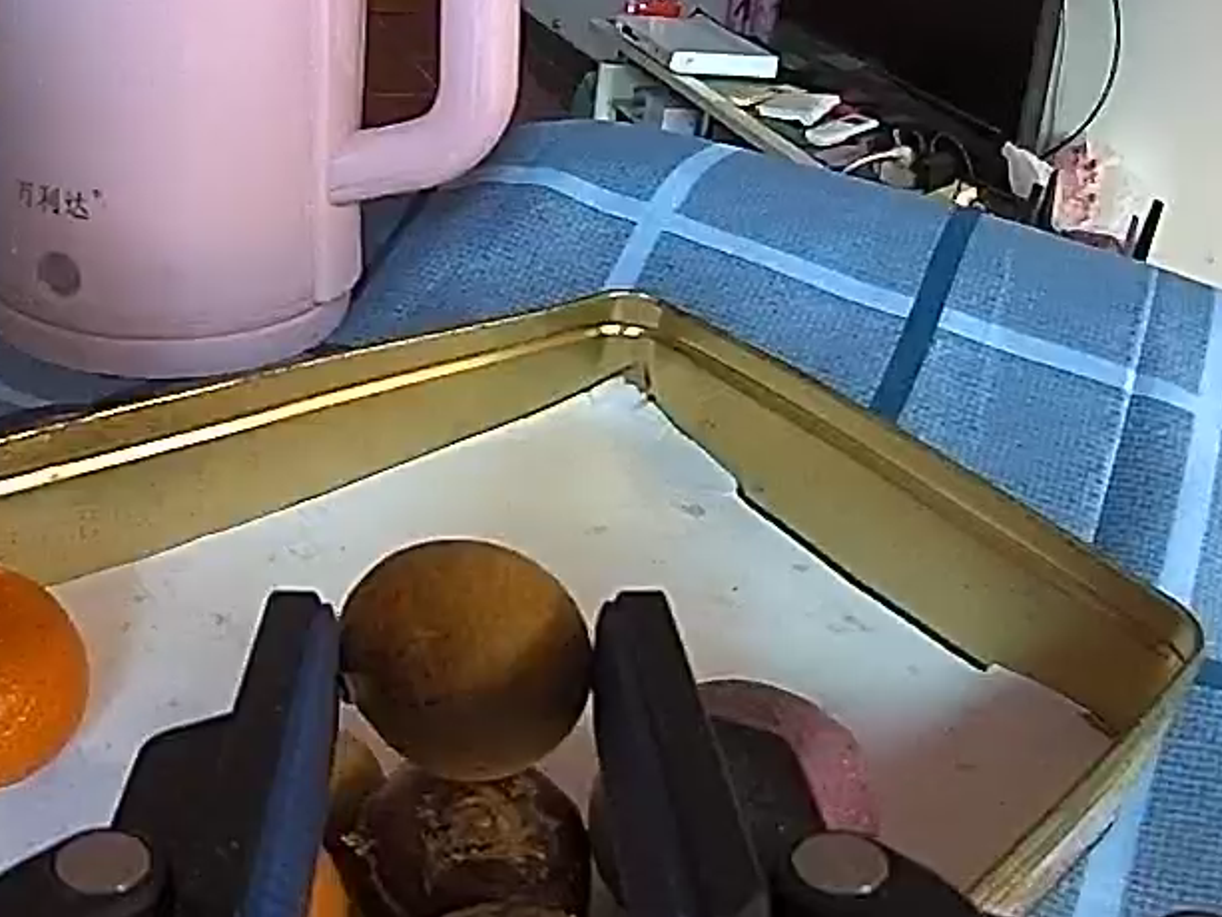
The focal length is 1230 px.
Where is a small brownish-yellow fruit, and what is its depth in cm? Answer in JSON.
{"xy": [467, 662], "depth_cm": 11.6}
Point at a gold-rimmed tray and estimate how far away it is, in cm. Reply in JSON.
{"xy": [1011, 680], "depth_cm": 27.0}
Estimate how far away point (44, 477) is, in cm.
26.5
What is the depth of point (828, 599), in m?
0.301
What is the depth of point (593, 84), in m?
2.755
